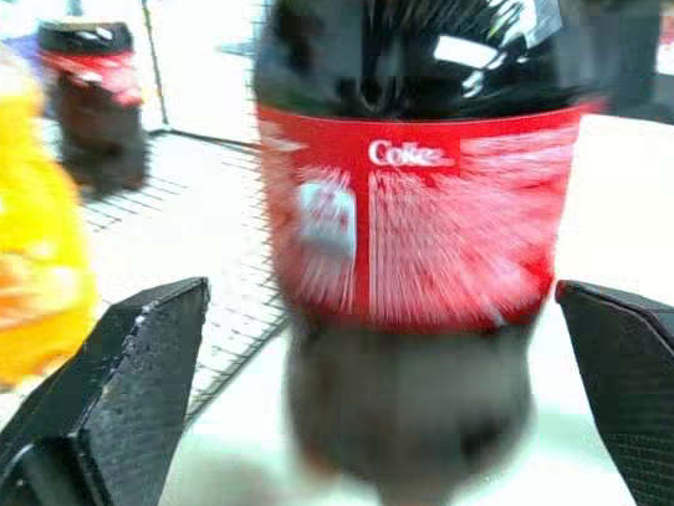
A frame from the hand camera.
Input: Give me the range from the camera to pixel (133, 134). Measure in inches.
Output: roughly 12.7 inches
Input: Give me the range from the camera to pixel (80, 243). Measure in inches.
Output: roughly 7.7 inches
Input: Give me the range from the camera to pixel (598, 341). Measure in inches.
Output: roughly 3.4 inches
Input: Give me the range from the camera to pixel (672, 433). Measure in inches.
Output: roughly 2.6 inches
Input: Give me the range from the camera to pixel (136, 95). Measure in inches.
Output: roughly 12.4 inches
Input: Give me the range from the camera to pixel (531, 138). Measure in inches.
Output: roughly 3.1 inches
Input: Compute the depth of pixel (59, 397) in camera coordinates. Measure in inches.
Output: roughly 2.4 inches
